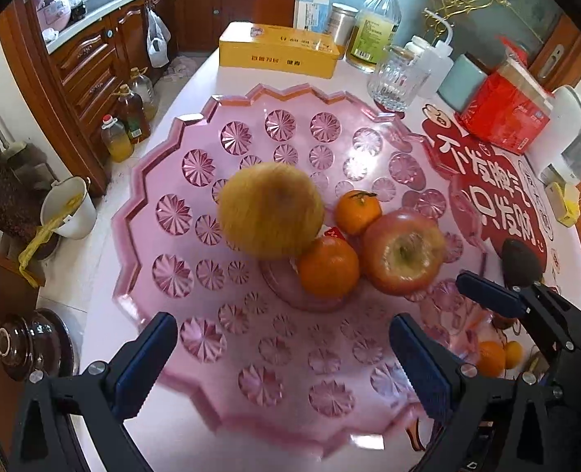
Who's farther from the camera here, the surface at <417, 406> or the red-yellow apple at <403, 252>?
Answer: red-yellow apple at <403, 252>
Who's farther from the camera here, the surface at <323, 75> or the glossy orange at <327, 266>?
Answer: surface at <323, 75>
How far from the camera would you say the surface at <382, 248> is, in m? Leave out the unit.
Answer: 0.162
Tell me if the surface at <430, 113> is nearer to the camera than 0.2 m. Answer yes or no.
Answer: no
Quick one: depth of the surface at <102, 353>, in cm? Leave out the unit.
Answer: 14.4
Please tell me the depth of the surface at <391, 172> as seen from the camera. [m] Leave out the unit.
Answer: 0.224
